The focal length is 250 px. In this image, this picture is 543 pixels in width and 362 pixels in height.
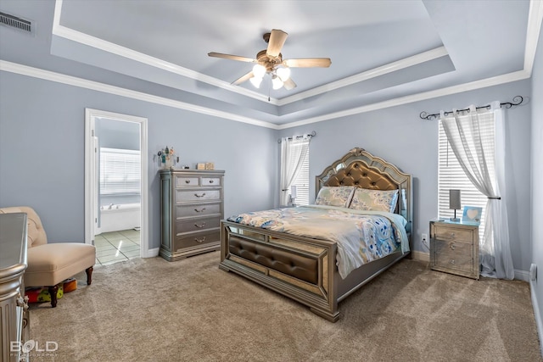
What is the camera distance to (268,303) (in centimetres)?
253

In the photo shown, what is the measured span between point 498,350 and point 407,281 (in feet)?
3.95

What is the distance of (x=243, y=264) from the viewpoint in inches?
125

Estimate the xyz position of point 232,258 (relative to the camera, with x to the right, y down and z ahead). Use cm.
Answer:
(-51, 103, 336)

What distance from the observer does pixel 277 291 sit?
267cm

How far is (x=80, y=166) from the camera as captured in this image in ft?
11.4

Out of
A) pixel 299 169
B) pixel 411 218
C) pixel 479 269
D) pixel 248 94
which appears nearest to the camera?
pixel 479 269

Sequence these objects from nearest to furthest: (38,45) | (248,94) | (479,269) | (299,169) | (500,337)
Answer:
(500,337) < (38,45) < (479,269) < (248,94) < (299,169)

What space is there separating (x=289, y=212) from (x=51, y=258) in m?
2.76

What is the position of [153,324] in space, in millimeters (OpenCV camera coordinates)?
(-1015, 1239, 2186)

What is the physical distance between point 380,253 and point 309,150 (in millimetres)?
3034

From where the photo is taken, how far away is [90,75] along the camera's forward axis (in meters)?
3.30

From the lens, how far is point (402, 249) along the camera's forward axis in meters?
3.34

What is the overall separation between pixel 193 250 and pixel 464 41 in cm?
433

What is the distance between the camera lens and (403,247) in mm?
3363

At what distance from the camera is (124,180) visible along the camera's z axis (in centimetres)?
657

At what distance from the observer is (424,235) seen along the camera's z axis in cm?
385

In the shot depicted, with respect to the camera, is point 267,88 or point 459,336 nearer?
point 459,336

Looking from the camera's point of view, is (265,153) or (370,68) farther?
(265,153)

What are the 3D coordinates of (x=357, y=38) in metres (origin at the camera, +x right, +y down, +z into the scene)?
(1.00, -1.66, 2.94)

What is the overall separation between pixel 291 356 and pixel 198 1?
306cm

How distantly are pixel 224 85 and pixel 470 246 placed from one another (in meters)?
4.18

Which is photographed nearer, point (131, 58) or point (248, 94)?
point (131, 58)
